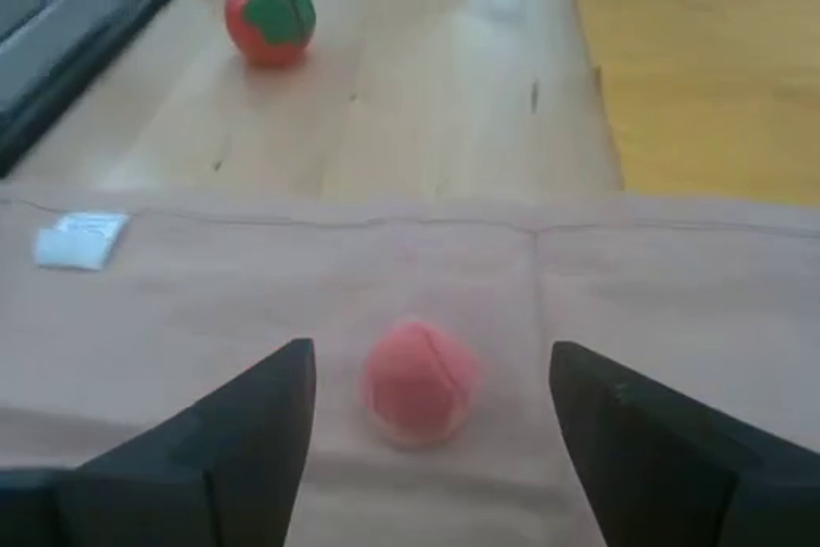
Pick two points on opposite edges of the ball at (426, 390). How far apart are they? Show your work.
Actual size ≈ 2.9 cm
Edge pixels: (369, 356), (466, 414)
Size in the image = √((466 - 369)² + (414 - 356)²) = 113 px
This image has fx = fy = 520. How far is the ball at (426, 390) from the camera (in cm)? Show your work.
Depth = focal length × actual size / size in the image = 520 × 2.9 / 113 = 13.3 cm
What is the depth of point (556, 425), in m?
0.14
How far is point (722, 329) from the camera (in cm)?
16.3
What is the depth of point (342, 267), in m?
0.18
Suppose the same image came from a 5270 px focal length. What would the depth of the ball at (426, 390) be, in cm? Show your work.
Depth = focal length × actual size / size in the image = 5270 × 2.9 / 113 = 135.2 cm
